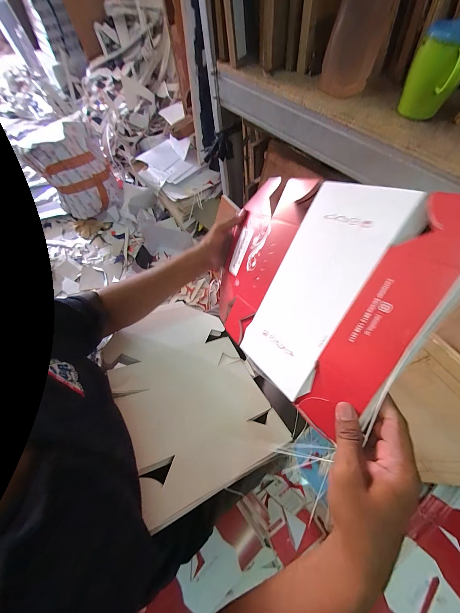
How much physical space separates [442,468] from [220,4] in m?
1.122

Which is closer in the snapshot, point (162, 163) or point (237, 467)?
point (237, 467)

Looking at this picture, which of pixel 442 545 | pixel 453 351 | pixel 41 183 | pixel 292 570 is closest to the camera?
pixel 292 570

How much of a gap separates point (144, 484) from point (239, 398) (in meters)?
0.212

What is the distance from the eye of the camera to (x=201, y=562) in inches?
20.80

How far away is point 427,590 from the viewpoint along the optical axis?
1.630 feet

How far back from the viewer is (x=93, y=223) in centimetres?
140.7

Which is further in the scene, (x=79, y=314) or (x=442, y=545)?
(x=442, y=545)

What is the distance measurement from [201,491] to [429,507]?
0.639m

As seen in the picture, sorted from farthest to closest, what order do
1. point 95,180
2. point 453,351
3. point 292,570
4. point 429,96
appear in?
point 95,180
point 453,351
point 429,96
point 292,570

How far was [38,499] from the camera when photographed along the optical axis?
0.163 metres

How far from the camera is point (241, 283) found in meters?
0.421

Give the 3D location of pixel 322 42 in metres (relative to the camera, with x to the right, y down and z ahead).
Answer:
(0.163, -0.463, 0.408)

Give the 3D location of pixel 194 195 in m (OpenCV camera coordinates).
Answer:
(-0.173, -0.537, 1.120)

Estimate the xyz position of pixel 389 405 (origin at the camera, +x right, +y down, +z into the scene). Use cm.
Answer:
(15.5, 9.7, 22.6)

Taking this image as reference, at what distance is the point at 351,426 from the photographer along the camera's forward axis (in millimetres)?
230

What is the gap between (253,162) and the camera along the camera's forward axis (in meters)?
0.840

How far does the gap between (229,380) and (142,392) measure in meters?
0.174

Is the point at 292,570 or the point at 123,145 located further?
the point at 123,145

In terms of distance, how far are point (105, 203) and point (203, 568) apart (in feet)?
5.308

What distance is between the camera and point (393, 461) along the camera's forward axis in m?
0.204

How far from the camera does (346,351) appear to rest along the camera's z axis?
0.837 feet

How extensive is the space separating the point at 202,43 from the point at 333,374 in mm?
996
